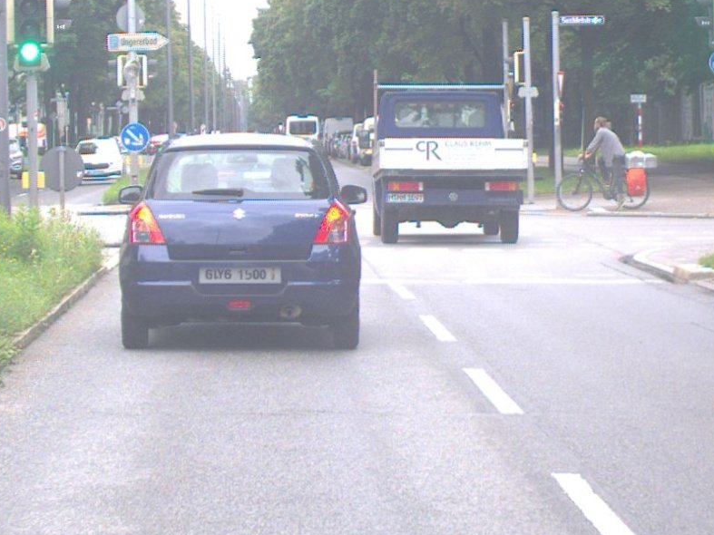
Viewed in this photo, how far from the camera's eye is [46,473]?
13.8 metres

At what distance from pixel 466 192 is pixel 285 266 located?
68.9 ft

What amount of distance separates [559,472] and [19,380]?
5.27 meters

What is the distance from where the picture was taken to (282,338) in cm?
2257

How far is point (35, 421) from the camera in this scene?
53.9 ft

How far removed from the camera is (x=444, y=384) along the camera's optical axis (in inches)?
736

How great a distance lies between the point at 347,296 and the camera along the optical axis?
20749mm

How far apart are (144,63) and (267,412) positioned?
156 ft

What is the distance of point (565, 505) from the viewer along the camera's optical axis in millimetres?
12809

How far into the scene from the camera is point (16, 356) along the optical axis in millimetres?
18713

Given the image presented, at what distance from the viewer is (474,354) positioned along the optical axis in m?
21.0

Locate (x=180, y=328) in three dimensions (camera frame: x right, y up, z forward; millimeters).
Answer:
(-1187, -412, 20988)

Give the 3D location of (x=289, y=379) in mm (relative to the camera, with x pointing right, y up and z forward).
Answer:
(-411, -680, 19020)

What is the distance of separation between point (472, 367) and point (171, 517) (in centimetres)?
774

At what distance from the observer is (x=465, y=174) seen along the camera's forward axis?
4159cm

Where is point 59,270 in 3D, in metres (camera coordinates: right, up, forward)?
(-2.42, -0.02, 25.26)
